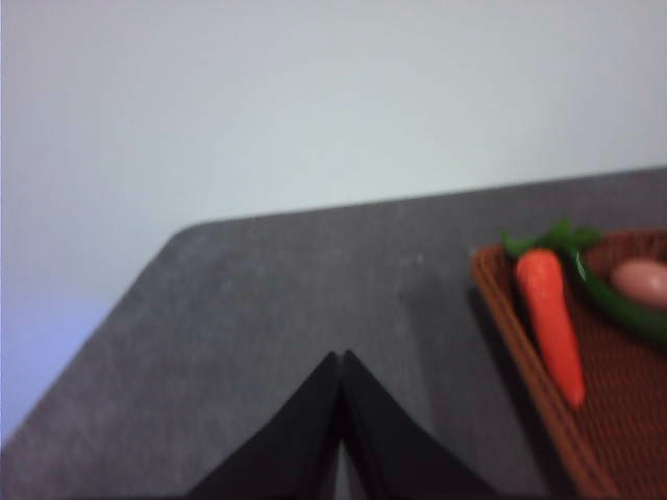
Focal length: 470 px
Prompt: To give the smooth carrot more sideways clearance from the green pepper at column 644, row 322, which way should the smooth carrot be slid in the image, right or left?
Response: Left

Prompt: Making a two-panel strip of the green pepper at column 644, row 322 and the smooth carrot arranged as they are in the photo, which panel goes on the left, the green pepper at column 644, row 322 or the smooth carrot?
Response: The smooth carrot

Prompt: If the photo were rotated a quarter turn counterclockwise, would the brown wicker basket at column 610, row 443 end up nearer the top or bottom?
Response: Top

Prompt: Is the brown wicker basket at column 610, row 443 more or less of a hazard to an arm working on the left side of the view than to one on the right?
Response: Less

